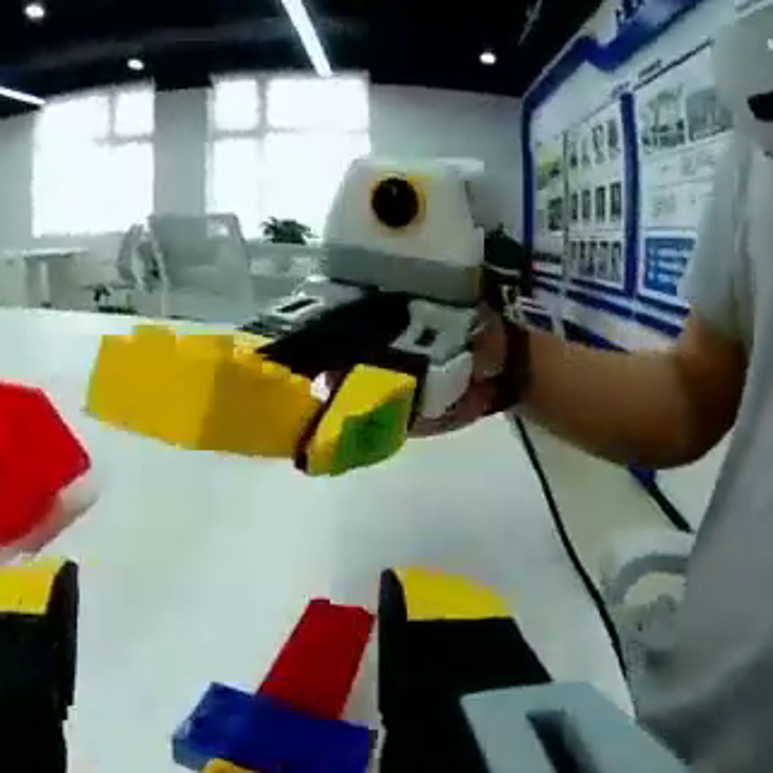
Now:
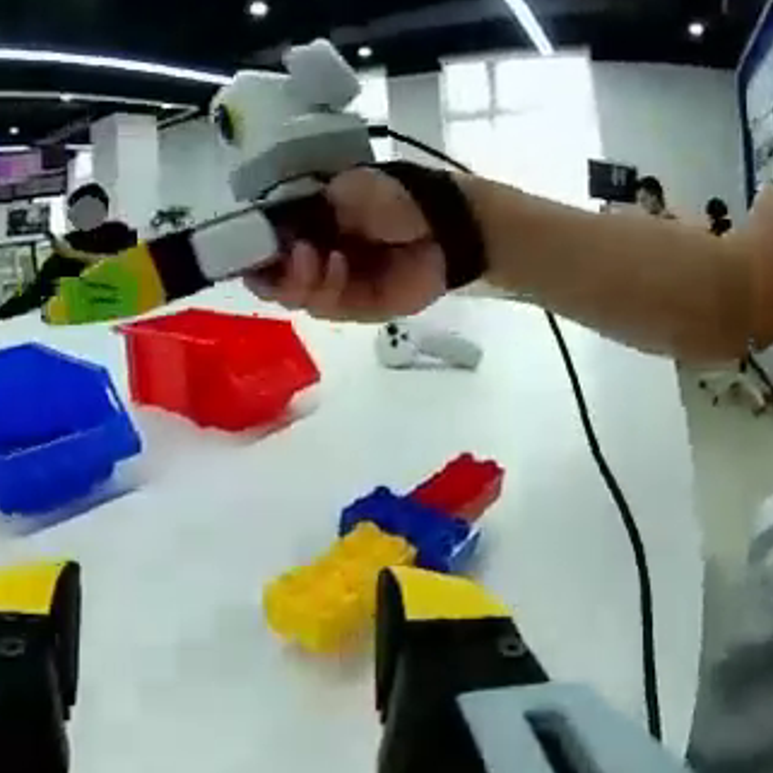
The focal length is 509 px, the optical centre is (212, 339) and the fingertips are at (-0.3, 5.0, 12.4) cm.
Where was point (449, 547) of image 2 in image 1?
out of view
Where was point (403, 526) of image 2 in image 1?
[272, 752]
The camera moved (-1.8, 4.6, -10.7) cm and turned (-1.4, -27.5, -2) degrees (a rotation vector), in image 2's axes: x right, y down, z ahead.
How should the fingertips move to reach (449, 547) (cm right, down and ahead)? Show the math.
Match in image 1: out of view, so can't triangulate
Estimated depth: about 19.6 cm
Right of the camera: about 10.6 cm
Down from the camera: about 9.3 cm
Offset = (right, down, depth) - fingertips = (10.6, 9.3, 19.6) - (-0.3, 5.0, 12.4) = (10.9, 4.3, 7.2) cm
Would closing now pinch that exact spot? no
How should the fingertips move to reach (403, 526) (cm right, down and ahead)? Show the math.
Match in image 1: (272, 752)
Lens distortion: too large to triangulate
Estimated depth: about 21.4 cm
Right of the camera: about 8.9 cm
Down from the camera: about 8.7 cm
Offset = (right, down, depth) - fingertips = (8.9, 8.7, 21.4) - (-0.3, 5.0, 12.4) = (9.2, 3.7, 9.0) cm
Would closing now pinch that exact spot? no
